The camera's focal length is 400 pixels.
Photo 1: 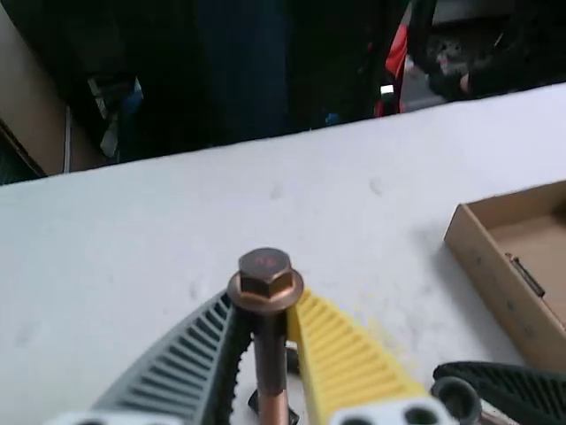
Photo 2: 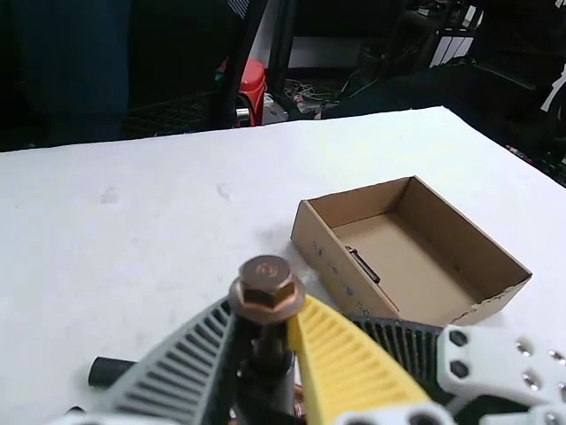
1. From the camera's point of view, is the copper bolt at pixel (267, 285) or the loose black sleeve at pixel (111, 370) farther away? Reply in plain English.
My answer is the loose black sleeve.
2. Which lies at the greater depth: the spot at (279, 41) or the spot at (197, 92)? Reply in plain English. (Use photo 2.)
The spot at (279, 41).
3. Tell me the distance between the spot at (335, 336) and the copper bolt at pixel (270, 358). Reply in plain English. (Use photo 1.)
It's about 3.7 centimeters.
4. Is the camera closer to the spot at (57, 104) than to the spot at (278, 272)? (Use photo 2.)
nope
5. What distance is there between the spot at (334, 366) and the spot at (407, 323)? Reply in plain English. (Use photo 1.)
It's about 30.3 centimeters.
